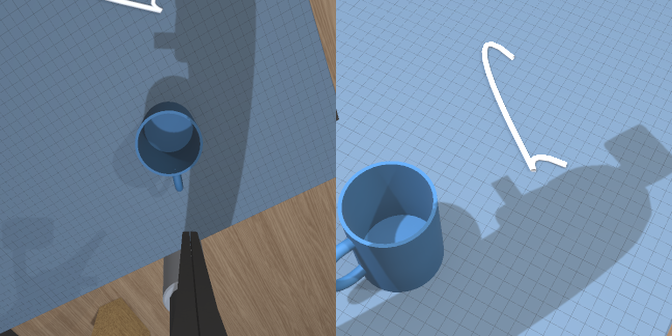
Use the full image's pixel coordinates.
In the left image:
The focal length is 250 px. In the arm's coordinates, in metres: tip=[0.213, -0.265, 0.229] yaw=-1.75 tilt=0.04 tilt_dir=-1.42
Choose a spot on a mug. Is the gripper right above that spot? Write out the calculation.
Mug: pixel (169, 141)
Going straight down, the gripper lands at: (176, 142)
Offset right in the image ~ -0.012 m
Offset up in the image ~ 0.002 m
Image right, in the arm's axes = (cos(yaw), sin(yaw)) = (cos(-1.75), sin(-1.75)) = (-0.178, -0.984)
Image up, in the arm's axes = (-sin(yaw), cos(yaw)) = (0.984, -0.178)
Move = offset right * image right + offset up * image up = -0.012 * (-0.178, -0.984) + 0.002 * (0.984, -0.178) = (0.004, 0.011) m
Target = tip + move = (0.213, -0.265) + (0.004, 0.011) = (0.217, -0.254) m
Distance to move = sqrt(0.004**2 + 0.011**2) = 0.012 m
Lined up (within 0.02 m)? 0.012 < 0.02, so yes
